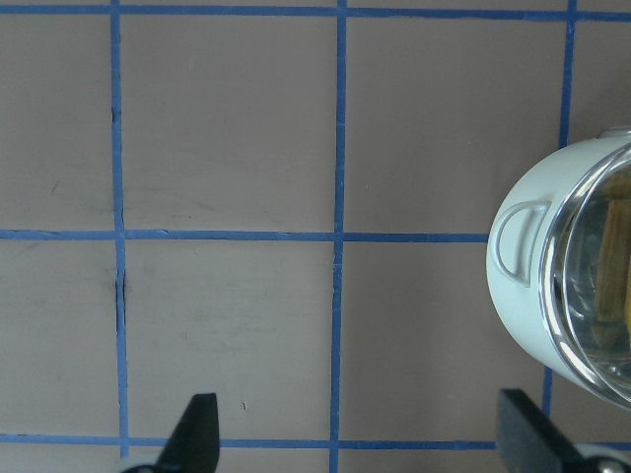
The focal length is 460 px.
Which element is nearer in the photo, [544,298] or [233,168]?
[544,298]

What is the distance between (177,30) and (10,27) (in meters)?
0.181

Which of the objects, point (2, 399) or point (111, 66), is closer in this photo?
point (111, 66)

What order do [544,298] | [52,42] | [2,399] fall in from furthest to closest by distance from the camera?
[2,399], [52,42], [544,298]

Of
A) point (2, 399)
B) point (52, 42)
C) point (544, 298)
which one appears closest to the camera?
point (544, 298)

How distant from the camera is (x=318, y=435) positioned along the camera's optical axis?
0.523 metres

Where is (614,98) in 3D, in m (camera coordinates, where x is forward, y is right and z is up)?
(0.489, 0.318, 0.148)

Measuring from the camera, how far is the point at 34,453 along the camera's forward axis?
52.7 centimetres

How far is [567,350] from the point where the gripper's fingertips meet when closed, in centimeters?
29.4

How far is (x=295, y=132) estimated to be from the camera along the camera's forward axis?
494mm

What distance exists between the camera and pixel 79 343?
20.29 inches

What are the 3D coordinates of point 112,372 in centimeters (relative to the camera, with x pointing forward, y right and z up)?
(51.8, -23.6, -15.7)

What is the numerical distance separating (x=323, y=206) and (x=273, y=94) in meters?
0.132

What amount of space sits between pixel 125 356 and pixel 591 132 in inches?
22.50

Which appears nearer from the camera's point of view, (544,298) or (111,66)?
(544,298)

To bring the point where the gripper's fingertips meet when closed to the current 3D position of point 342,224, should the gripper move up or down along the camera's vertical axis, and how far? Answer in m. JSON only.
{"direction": "up", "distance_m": 0.071}

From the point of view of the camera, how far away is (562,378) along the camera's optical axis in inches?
20.32

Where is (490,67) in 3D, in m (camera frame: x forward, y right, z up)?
(0.487, 0.183, 0.180)

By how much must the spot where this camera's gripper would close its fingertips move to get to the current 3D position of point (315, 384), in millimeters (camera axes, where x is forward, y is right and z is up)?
(358, -16, -111)

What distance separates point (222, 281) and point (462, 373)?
291mm

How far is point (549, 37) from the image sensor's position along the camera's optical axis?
48.4 centimetres

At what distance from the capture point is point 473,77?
0.488 m

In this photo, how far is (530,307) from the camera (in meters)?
0.405

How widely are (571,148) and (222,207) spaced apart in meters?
0.359

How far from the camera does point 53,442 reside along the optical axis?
1.725ft

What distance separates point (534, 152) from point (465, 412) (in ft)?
0.989

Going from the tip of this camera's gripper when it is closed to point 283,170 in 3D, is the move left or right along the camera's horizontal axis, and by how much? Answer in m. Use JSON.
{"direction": "left", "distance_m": 0.052}
